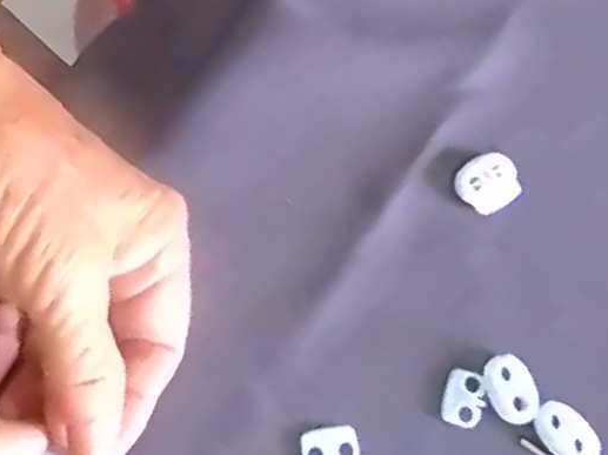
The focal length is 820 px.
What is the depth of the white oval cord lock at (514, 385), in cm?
27.4
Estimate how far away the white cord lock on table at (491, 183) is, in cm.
29.2
